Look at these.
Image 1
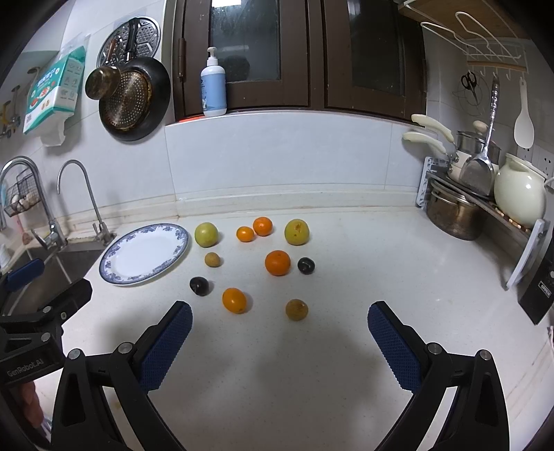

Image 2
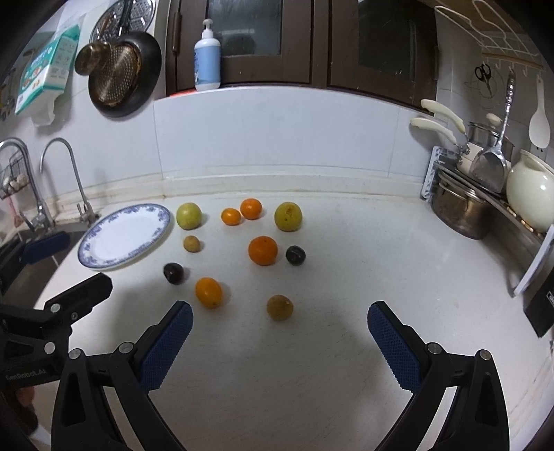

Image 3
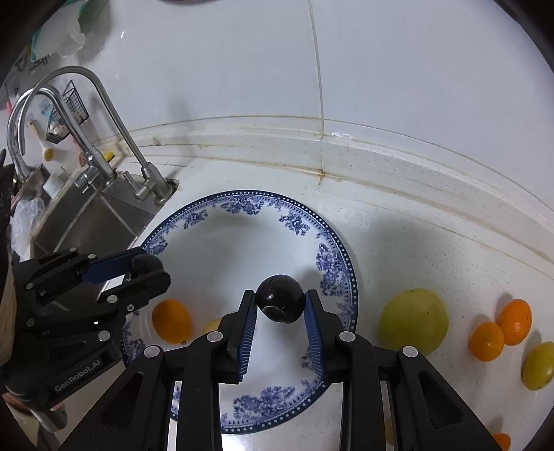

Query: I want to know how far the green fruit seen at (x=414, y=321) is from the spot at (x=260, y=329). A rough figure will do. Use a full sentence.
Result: From the green fruit seen at (x=414, y=321) to the spot at (x=260, y=329) it is 10 centimeters.
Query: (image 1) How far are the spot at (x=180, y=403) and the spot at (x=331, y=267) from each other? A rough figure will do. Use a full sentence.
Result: The estimated distance from the spot at (x=331, y=267) to the spot at (x=180, y=403) is 31 centimeters.
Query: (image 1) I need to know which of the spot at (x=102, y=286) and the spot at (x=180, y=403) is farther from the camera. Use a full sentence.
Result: As for the spot at (x=102, y=286) and the spot at (x=180, y=403), the farther away is the spot at (x=102, y=286).
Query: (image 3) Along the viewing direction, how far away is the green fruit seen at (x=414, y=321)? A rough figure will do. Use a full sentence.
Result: The z-distance from the camera to the green fruit seen at (x=414, y=321) is 10 centimeters.
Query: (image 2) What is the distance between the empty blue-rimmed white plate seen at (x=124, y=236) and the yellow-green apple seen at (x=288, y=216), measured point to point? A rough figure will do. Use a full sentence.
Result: Measured point to point, the empty blue-rimmed white plate seen at (x=124, y=236) and the yellow-green apple seen at (x=288, y=216) are 32 centimeters apart.
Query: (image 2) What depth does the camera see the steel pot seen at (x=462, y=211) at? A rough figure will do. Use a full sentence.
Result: Judging by eye, the steel pot seen at (x=462, y=211) is 36 centimeters from the camera.
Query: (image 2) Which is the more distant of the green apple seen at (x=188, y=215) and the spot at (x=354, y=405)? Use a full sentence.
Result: As for the green apple seen at (x=188, y=215) and the spot at (x=354, y=405), the farther away is the green apple seen at (x=188, y=215).
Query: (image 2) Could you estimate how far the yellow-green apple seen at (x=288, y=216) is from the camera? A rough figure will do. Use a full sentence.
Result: Measured from the camera, the yellow-green apple seen at (x=288, y=216) is 34 centimeters away.
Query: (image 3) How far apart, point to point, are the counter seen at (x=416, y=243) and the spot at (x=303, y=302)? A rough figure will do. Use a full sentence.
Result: The vector from the counter seen at (x=416, y=243) to the spot at (x=303, y=302) has a length of 13 centimeters.
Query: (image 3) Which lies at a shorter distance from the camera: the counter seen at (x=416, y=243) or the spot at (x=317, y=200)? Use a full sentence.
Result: Of the counter seen at (x=416, y=243) and the spot at (x=317, y=200), the one in front from the camera's view is the counter seen at (x=416, y=243).
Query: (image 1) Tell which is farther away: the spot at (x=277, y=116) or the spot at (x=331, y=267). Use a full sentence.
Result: Seen from the camera, of the spot at (x=277, y=116) and the spot at (x=331, y=267) the further one is the spot at (x=277, y=116).
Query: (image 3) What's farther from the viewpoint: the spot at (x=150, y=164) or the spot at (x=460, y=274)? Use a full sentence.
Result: Of the two, the spot at (x=150, y=164) and the spot at (x=460, y=274), the farther is the spot at (x=150, y=164).
